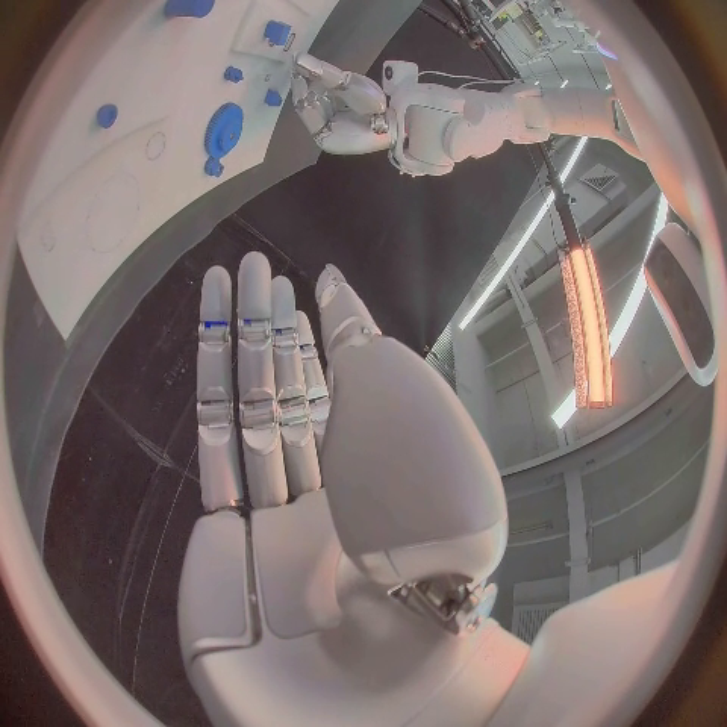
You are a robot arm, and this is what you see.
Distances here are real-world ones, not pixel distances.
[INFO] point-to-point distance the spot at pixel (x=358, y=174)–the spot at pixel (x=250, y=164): 74 cm
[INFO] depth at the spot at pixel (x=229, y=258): 79 cm
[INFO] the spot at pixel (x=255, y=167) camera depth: 29 cm
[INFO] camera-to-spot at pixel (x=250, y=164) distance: 27 cm
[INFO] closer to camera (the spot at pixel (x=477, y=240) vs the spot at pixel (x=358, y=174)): the spot at pixel (x=358, y=174)
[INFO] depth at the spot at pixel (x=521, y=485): 144 cm
